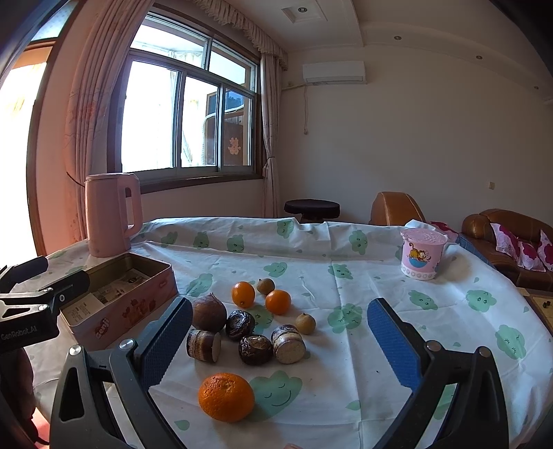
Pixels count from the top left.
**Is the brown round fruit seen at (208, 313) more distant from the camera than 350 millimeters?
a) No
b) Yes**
a)

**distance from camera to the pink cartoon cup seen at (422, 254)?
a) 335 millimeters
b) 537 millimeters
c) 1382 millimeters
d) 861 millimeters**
a)

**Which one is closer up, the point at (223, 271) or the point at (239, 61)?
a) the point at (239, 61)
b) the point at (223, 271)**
b)

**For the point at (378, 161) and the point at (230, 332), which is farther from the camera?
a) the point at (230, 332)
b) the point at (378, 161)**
b)

